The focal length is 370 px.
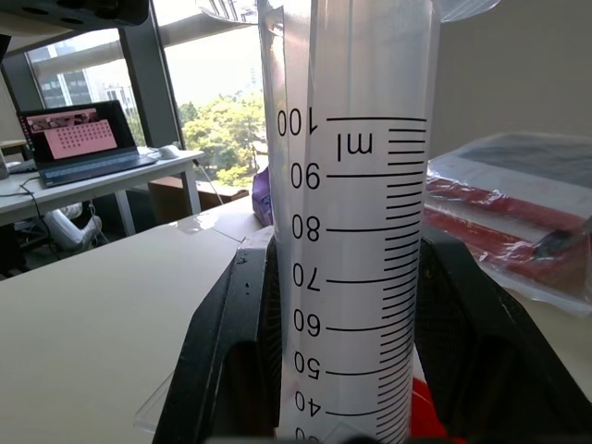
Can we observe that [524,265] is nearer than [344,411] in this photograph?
No

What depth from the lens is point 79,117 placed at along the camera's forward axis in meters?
1.114

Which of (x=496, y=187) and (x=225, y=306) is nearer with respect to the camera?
(x=225, y=306)

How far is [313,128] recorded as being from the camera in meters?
0.067

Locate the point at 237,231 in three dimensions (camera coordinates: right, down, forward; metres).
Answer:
(-0.079, 0.016, 0.535)

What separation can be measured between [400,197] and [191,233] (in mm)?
504

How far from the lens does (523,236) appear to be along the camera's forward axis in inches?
11.88

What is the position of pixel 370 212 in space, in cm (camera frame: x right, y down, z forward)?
(1.5, -0.2, 6.7)

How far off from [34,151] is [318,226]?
1.258 meters

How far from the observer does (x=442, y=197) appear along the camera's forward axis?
362mm

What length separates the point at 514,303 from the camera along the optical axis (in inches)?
2.52

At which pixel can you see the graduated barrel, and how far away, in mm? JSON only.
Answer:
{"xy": [356, 231], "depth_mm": 68}

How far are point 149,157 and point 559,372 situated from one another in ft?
3.946

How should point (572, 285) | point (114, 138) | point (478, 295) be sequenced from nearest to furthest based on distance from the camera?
1. point (478, 295)
2. point (572, 285)
3. point (114, 138)

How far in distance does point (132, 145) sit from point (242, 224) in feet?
2.641

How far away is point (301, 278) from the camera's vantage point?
2.97 inches

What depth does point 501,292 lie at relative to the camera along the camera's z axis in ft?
0.217

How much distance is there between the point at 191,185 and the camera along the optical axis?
119.5 centimetres
